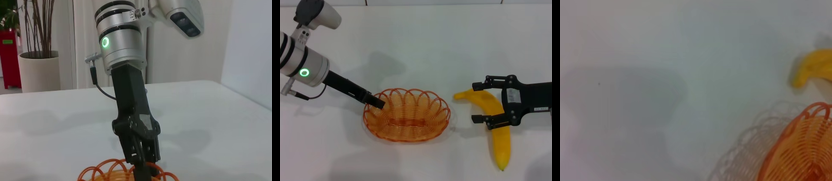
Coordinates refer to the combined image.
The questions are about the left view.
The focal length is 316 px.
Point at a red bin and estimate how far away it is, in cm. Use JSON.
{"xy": [9, 54], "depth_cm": 305.9}
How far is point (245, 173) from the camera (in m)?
0.442
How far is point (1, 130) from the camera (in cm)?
60.2
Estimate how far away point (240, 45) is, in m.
0.742
